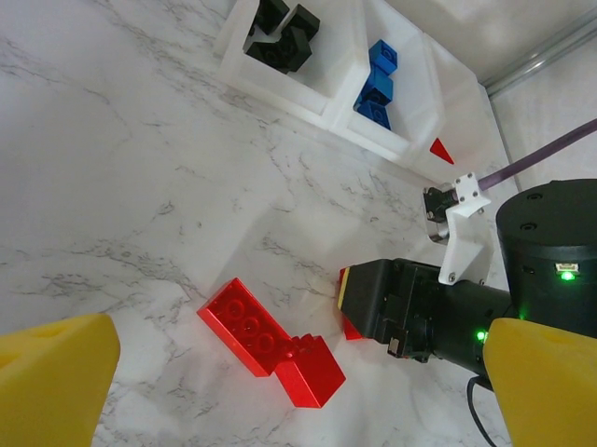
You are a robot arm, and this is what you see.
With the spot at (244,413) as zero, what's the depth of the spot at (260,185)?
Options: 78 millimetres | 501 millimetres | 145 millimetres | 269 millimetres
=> 78 millimetres
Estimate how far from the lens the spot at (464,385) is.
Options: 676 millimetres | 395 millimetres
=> 395 millimetres
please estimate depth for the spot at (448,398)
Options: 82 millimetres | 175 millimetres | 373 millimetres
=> 373 millimetres
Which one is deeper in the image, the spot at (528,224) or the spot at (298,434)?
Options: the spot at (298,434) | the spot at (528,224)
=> the spot at (298,434)
